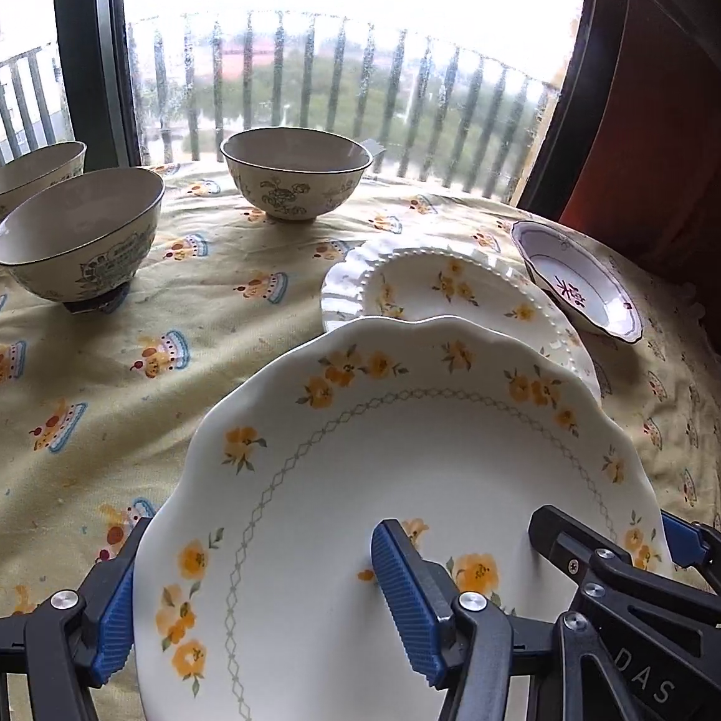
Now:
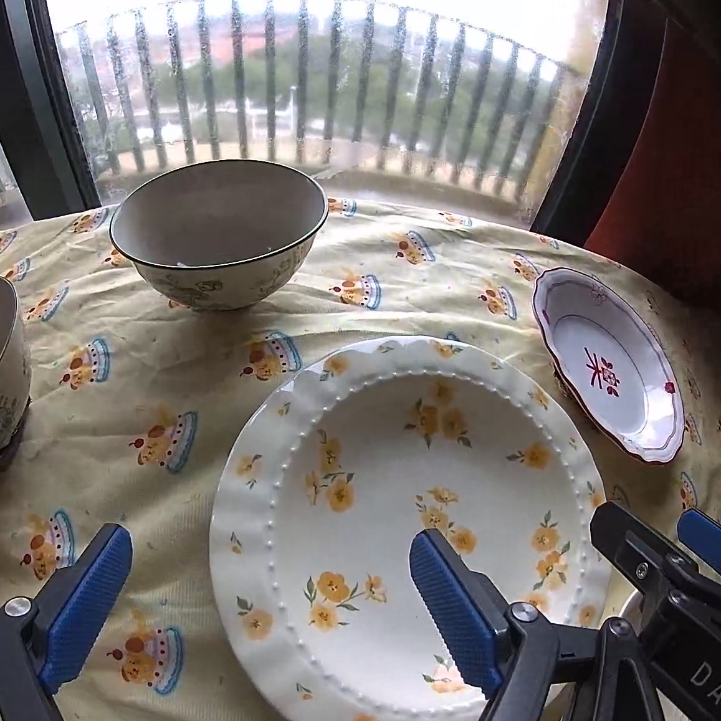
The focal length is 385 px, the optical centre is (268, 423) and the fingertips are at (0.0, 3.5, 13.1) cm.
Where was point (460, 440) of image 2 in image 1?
[470, 301]
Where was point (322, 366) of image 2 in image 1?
[376, 242]
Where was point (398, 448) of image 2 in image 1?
[429, 301]
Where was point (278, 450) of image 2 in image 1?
[358, 275]
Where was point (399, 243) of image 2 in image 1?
[410, 201]
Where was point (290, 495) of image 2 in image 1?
[369, 302]
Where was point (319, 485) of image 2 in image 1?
[383, 307]
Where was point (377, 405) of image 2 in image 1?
[413, 270]
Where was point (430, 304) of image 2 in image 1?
[438, 235]
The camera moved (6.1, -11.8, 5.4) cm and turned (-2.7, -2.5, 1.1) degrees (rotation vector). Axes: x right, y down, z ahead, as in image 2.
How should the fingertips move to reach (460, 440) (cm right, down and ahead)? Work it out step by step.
In image 1: (470, 301)
Lens distortion: too large to triangulate
Estimated depth ≈ 19.1 cm
Right of the camera ≈ 10.5 cm
Down from the camera ≈ 0.9 cm
From the fingertips = (right, down, depth) − fingertips = (10.5, 0.9, 19.1) − (0.0, 3.5, 13.1) = (10.5, -2.6, 6.0) cm
Is that point where the fingertips would close? no
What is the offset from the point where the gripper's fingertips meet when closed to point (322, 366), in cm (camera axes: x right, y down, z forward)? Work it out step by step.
In image 1: (376, 242)
Lens distortion: too large to triangulate
Estimated depth ≈ 18.6 cm
Right of the camera = (x − centre x) × depth / focal length = (322 − 268) × 18.6 / 385 = 2.6 cm
Down from the camera = (y − centre y) × depth / focal length = (366 − 423) × 18.6 / 385 = -2.8 cm
From the fingertips = (right, down, depth) − fingertips = (2.6, -2.8, 18.6) − (0.0, 3.5, 13.1) = (2.6, -6.3, 5.5) cm
Is that point where the fingertips would close? no
